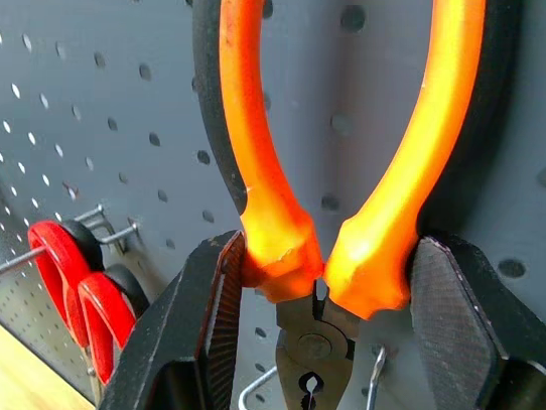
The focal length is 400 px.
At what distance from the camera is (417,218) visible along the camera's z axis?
82 mm

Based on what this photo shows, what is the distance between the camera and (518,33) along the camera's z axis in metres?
0.074

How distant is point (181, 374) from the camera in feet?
0.201

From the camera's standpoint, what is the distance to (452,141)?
0.245 ft

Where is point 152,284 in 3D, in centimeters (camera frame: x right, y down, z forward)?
(-6.0, 4.0, 20.0)

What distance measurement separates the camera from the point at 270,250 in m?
0.087

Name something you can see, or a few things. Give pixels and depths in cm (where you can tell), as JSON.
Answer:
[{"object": "orange-handled pliers", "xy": [279, 217], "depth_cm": 8.6}, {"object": "wire hook", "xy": [244, 400]}]

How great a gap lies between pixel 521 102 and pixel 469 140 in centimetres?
1.4

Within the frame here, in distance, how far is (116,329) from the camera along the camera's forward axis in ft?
0.522

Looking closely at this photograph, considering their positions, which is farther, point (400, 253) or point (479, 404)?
point (400, 253)

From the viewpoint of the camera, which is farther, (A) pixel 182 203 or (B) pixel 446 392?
(A) pixel 182 203

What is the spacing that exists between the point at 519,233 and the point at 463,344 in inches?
1.56

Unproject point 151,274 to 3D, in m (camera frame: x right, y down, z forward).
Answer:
(-0.060, 0.034, 0.196)

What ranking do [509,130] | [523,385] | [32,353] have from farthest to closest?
[32,353], [509,130], [523,385]

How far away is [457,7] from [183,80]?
8.3 cm

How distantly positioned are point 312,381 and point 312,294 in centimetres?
3.8

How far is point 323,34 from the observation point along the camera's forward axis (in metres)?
0.097

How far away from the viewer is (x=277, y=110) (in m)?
0.113
